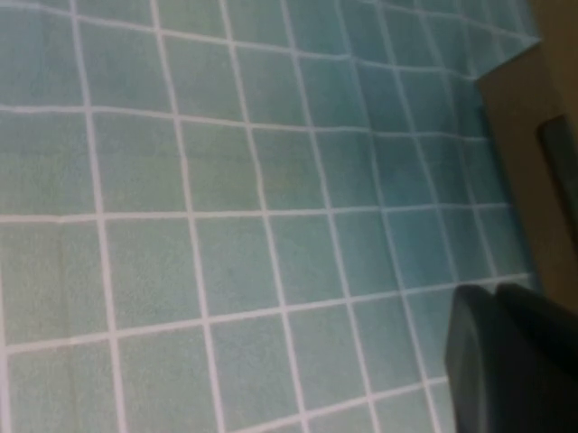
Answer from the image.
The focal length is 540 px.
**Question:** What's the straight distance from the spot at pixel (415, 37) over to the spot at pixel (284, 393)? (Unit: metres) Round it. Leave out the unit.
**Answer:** 0.27

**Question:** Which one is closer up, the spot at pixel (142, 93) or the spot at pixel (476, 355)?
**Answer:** spot at pixel (476, 355)

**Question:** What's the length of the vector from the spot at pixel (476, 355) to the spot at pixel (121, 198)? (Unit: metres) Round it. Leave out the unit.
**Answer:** 0.21

